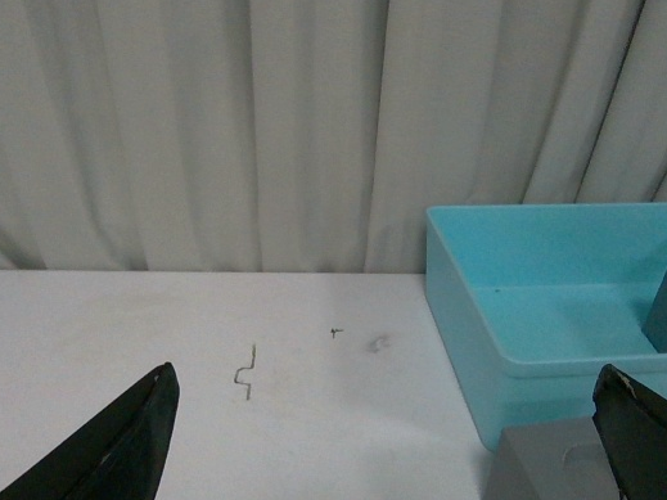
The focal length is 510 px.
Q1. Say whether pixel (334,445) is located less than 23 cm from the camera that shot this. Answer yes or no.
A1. No

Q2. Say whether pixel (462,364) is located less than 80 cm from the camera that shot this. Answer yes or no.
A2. Yes

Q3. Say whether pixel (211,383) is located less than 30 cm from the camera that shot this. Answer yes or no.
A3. No

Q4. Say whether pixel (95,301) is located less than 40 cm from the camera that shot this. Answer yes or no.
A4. No

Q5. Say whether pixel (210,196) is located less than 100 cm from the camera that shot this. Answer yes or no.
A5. Yes

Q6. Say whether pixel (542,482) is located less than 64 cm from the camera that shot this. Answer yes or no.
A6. Yes

